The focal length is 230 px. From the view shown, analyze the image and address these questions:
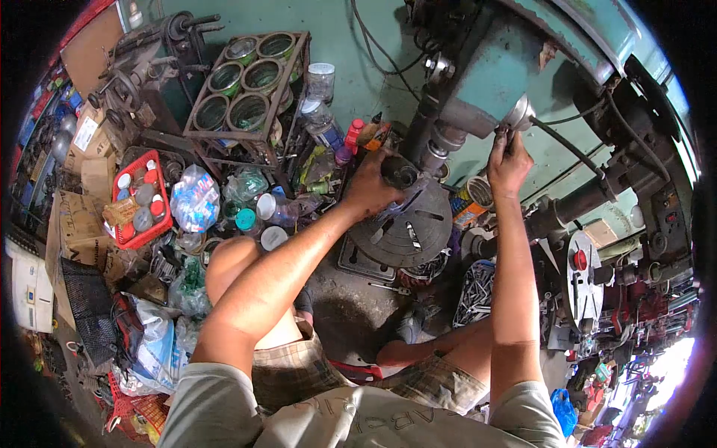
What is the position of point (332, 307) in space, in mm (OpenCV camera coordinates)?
(-98, 286, 831)

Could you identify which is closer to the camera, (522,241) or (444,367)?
(522,241)

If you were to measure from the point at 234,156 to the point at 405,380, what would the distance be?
1018 millimetres

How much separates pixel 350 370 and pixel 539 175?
110.5cm

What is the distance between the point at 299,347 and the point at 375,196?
1.024 feet

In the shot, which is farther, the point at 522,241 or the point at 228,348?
the point at 522,241

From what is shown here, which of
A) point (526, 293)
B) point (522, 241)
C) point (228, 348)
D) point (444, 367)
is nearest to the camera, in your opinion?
point (228, 348)

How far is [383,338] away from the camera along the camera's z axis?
0.788 metres

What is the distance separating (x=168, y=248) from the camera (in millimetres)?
650

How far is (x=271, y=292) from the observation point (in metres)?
0.276

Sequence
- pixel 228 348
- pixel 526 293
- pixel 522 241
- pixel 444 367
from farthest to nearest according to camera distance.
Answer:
pixel 444 367
pixel 522 241
pixel 526 293
pixel 228 348

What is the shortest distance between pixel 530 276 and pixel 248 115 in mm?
806

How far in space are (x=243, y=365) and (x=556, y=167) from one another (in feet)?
3.790

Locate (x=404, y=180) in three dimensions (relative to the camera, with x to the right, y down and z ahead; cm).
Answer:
(9.0, -10.0, 43.4)

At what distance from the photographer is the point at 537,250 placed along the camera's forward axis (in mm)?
874

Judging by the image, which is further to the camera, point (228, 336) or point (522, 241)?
point (522, 241)

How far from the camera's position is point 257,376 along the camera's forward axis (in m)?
0.316

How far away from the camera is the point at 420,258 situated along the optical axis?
0.508 meters

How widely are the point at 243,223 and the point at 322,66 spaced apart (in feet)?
1.958

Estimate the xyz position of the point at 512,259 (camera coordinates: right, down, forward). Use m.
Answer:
(0.262, 0.048, 0.322)

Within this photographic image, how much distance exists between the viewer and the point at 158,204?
53.3cm

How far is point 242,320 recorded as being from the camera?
24.1 cm

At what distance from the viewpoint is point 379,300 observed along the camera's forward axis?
86.1 centimetres
